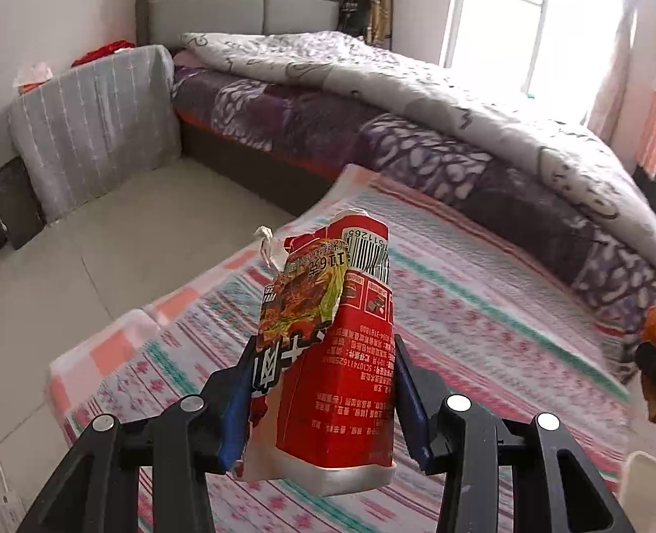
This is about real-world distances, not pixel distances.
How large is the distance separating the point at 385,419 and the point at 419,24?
2.893m

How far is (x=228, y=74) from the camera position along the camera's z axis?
939 mm

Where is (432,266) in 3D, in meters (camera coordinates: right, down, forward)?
(0.149, 0.000, 0.427)

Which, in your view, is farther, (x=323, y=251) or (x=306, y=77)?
(x=306, y=77)

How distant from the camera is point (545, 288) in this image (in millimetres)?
431

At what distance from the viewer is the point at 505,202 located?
1.627 feet

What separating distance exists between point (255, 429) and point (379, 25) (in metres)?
2.812

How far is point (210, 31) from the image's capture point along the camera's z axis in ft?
3.881

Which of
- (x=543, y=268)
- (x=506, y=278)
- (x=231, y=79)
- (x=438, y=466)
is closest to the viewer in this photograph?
(x=438, y=466)

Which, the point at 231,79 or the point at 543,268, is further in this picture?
the point at 231,79

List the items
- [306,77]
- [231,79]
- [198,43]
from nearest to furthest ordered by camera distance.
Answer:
[306,77], [231,79], [198,43]

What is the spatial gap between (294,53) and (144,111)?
2.458ft

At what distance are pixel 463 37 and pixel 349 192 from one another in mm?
2406

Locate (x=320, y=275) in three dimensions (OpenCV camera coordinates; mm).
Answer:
(-2, 3, 98)

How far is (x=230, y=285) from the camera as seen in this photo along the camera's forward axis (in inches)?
14.92

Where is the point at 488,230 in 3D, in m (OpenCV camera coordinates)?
(0.292, -0.065, 0.516)

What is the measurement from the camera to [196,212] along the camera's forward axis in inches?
37.07

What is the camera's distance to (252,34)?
1.397 metres

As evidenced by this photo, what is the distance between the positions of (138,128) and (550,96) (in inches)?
105.38

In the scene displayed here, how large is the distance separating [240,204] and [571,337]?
956 millimetres

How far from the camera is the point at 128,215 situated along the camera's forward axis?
0.902 metres

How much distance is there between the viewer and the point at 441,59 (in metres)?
2.052

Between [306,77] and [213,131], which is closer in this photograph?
[306,77]
